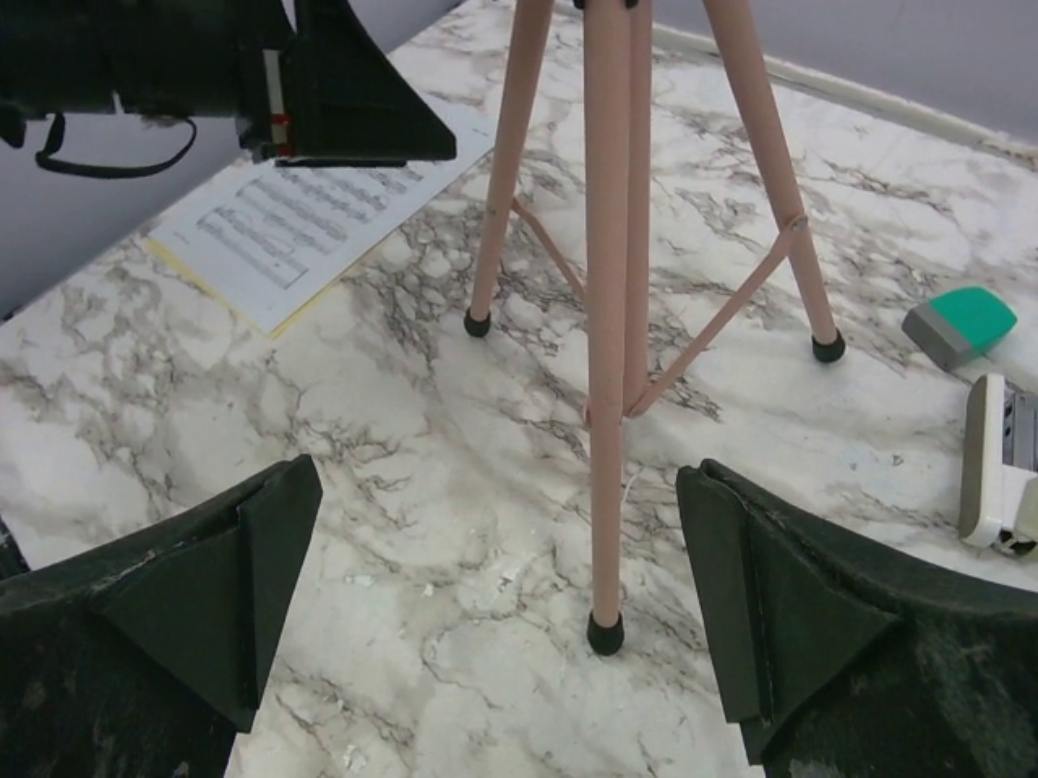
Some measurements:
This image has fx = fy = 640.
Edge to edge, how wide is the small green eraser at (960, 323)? About 5.6 centimetres.
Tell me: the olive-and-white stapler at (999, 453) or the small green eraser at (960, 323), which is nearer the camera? The olive-and-white stapler.
